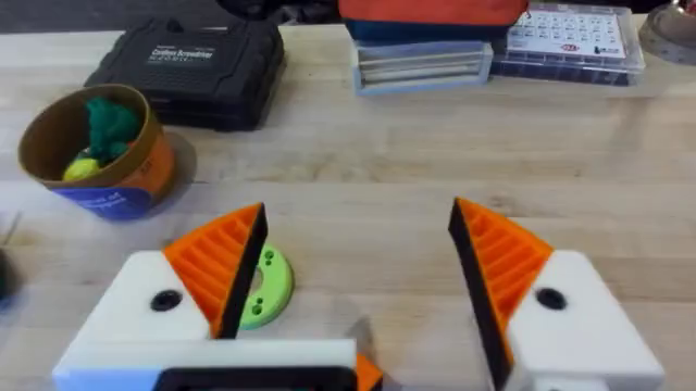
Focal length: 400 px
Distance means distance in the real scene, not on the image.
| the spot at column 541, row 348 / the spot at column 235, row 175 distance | 17.6 in. |
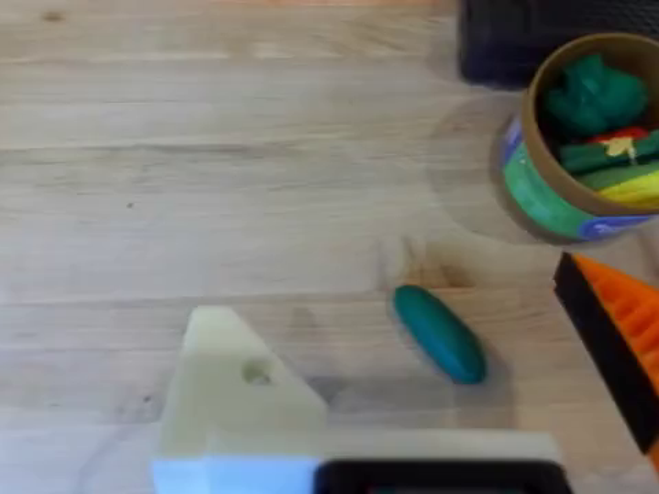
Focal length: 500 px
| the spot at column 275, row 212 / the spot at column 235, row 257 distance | 2.0 in. |
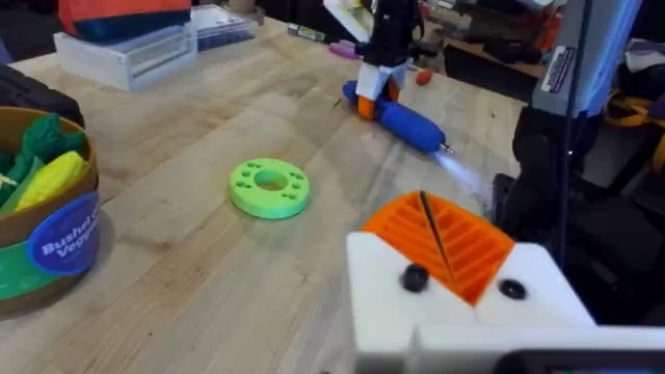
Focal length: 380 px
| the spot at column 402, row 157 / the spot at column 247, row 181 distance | 9.8 in. |
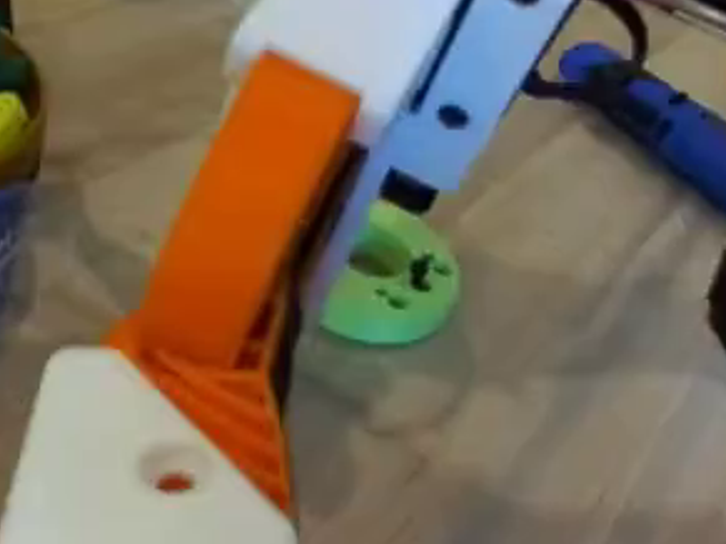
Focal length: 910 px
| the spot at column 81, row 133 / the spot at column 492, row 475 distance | 10.7 in. |
